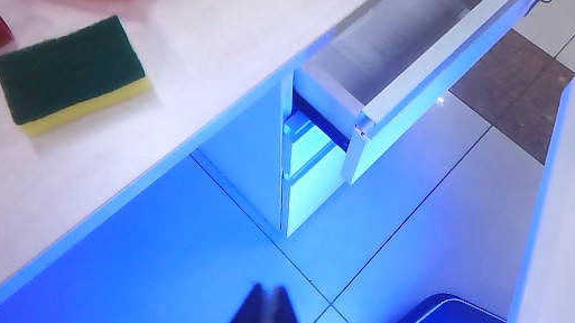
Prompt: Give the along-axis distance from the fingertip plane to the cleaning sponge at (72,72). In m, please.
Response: 0.301

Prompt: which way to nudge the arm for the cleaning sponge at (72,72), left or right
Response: left

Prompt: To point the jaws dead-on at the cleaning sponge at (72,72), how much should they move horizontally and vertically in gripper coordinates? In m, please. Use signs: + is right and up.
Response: [-0.193, -0.108]

